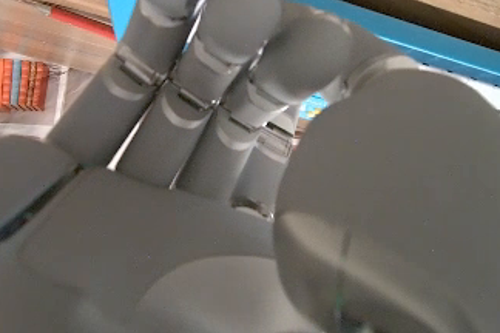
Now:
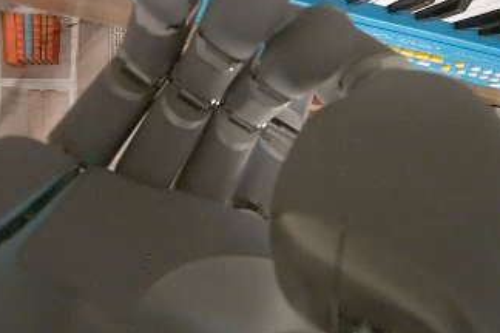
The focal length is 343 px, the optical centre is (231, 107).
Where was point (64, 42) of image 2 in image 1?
[51, 89]
